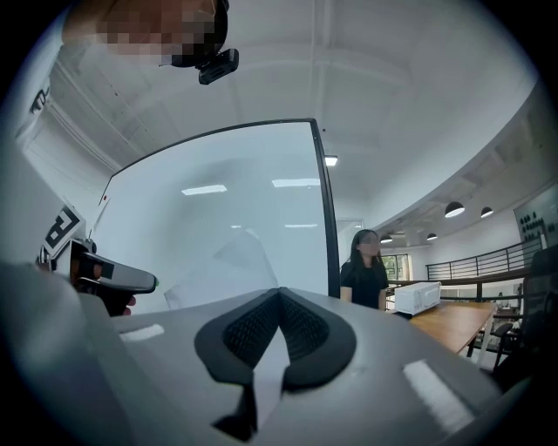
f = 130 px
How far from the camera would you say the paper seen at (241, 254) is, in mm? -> About 223 millimeters from the camera.
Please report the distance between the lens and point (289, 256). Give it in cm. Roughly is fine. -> Somewhere near 21 centimeters.
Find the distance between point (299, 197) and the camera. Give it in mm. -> About 249 millimeters from the camera.
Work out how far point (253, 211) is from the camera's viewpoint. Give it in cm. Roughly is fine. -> 25 centimeters or so.
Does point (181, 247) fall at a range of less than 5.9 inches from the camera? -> nope
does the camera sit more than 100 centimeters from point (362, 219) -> yep
